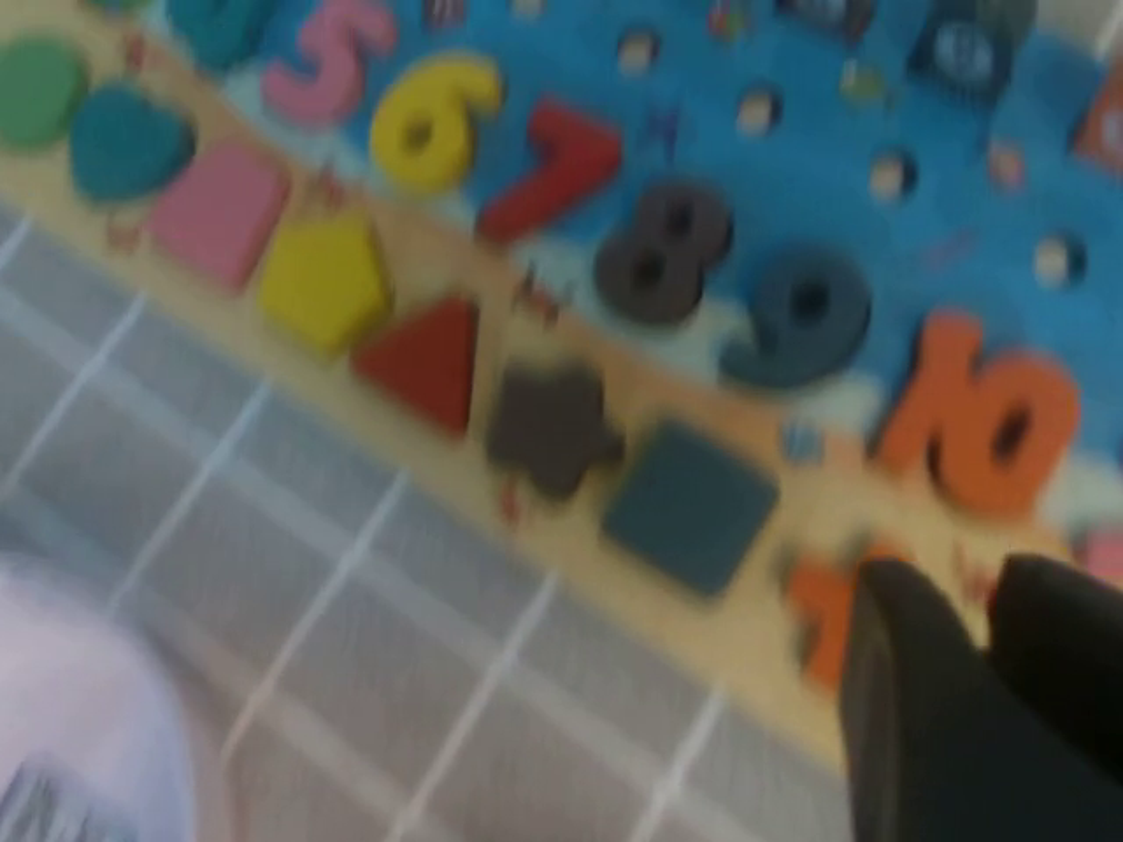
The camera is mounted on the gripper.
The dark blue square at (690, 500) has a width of 1.4 in.
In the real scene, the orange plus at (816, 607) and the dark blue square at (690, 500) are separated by 1.6 in, point to point.
